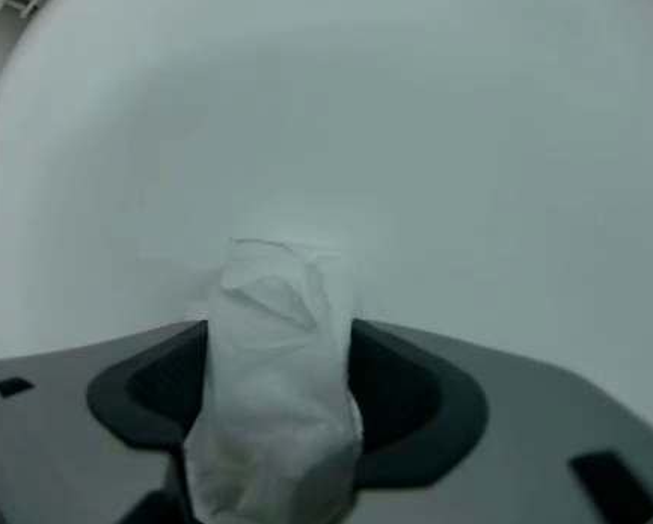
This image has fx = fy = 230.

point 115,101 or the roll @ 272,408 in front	the roll @ 272,408
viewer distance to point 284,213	0.124 meters
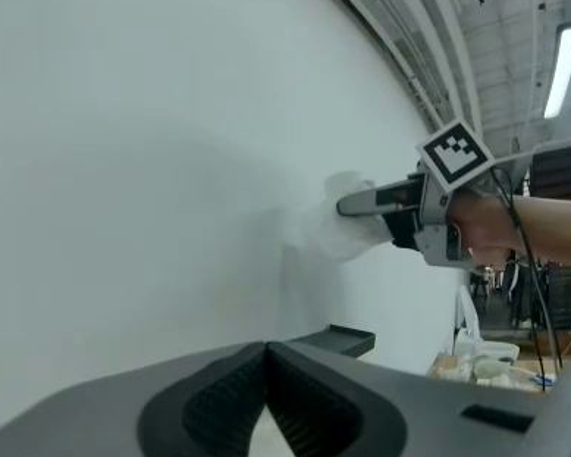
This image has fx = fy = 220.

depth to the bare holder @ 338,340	0.298 meters
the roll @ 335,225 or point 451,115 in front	the roll @ 335,225
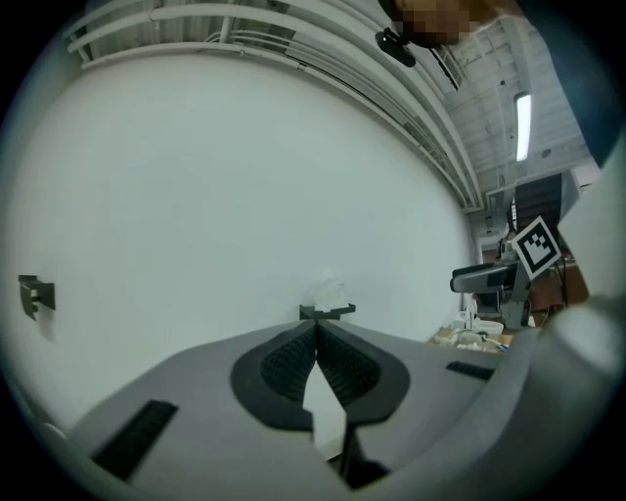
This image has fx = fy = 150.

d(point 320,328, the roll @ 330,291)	0.438 meters
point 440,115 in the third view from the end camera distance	0.114 meters
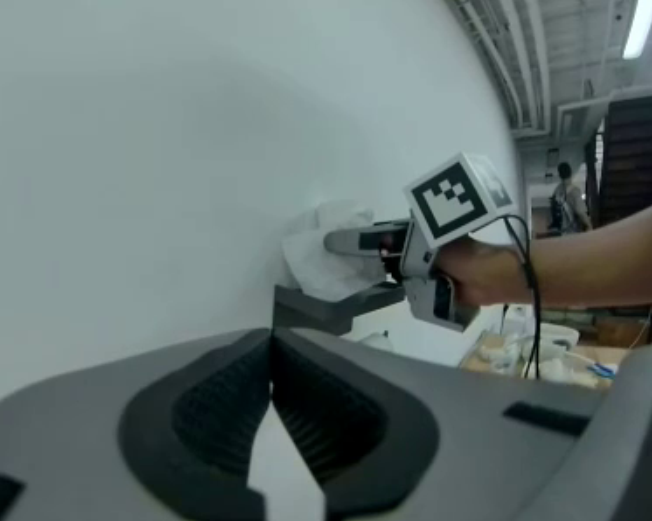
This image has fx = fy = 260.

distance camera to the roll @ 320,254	0.335 meters
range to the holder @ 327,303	0.276 meters
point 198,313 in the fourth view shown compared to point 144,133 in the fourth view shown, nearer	point 144,133 in the fourth view shown
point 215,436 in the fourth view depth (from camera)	0.077 meters
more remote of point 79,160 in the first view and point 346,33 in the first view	point 79,160 in the first view
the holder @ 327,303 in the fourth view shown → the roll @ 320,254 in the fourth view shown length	0.079 meters
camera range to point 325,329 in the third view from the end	0.359 meters
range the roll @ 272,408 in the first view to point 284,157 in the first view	0.123 meters
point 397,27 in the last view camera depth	0.536 meters
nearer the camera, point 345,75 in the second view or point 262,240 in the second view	point 262,240 in the second view
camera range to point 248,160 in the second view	0.298 meters
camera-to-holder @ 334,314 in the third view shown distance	0.413 meters
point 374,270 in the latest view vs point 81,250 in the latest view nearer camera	point 81,250 in the latest view
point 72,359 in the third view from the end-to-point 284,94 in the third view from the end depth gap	0.257 meters
